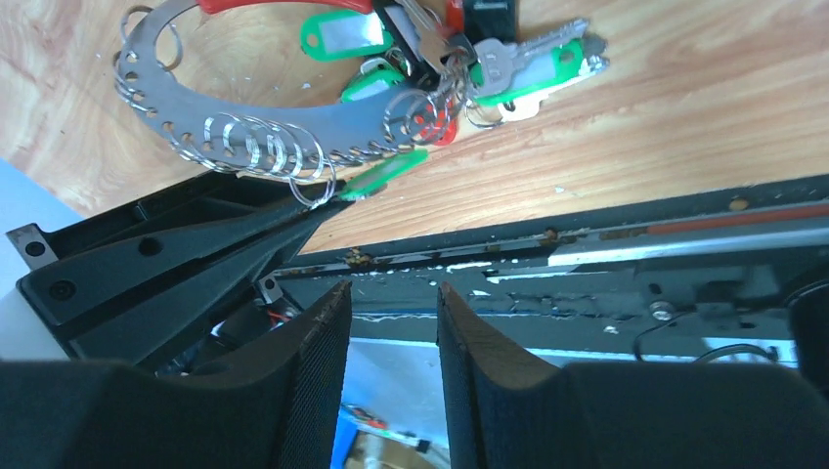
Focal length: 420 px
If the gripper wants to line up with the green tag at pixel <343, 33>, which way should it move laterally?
Left
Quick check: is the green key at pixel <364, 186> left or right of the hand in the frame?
Left
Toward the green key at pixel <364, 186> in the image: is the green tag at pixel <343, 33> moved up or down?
Down
